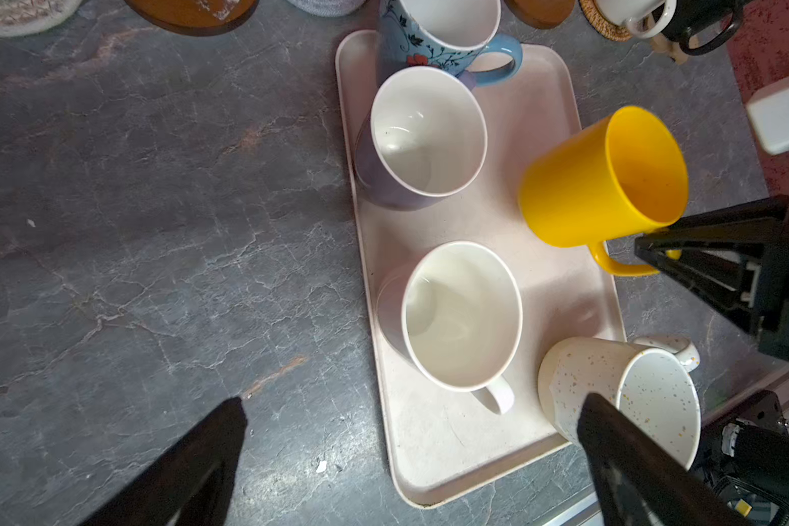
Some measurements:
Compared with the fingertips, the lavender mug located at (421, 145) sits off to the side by 9 mm to the right.
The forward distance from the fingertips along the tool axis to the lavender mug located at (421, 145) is 247 mm.
